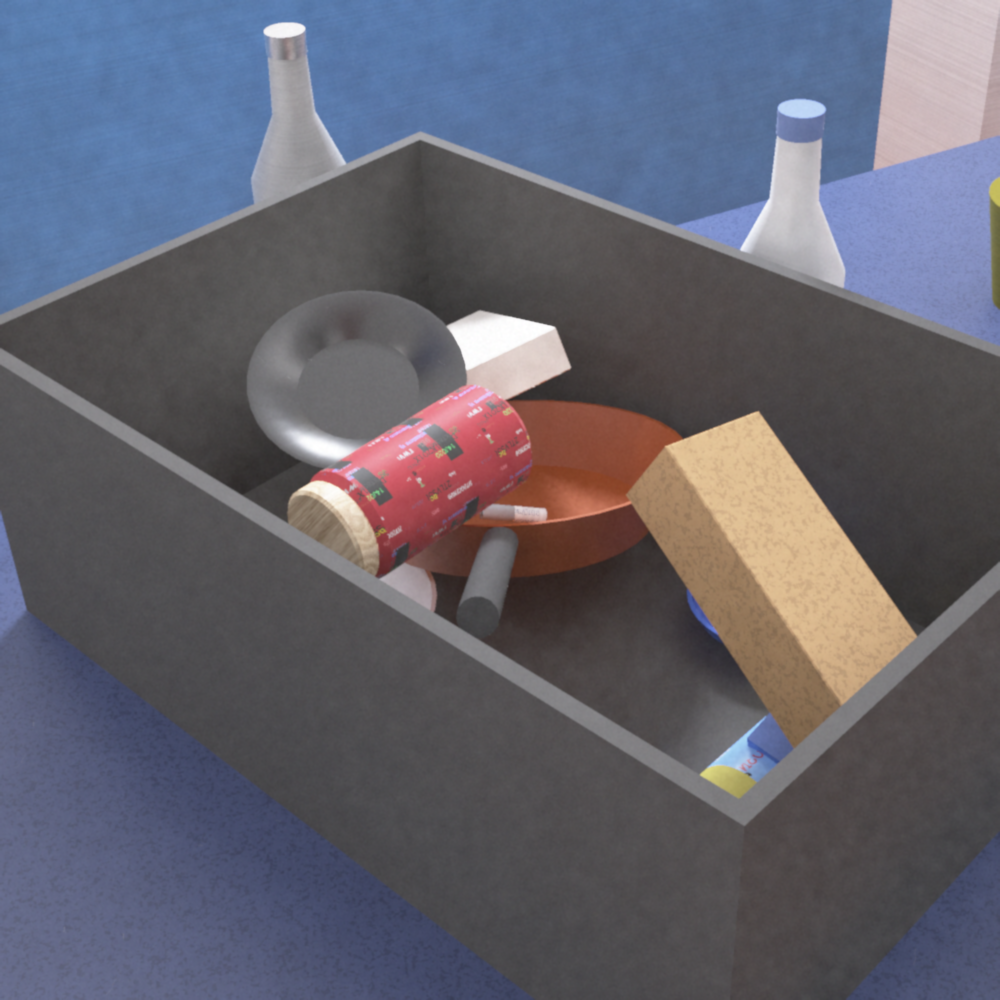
The jar at x=416, y=481 has a depth from the camera of 91.6 centimetres.
Given the plate at x=349, y=372 and the box at x=770, y=570, the farther one from the lens is the plate.
In this image, the depth of the surface at x=716, y=756 is roughly 98.4 centimetres.
From the look of it, the battery at x=514, y=514 is 106.7 centimetres from the camera.
The estimated depth of the surface at x=241, y=370 from the camera is 116.9 centimetres.
Relative to the camera, the surface at x=878, y=930 sits at a depth of 83.8 centimetres.
From where the picture was taken, the surface at x=697, y=60 is about 173.2 centimetres away.
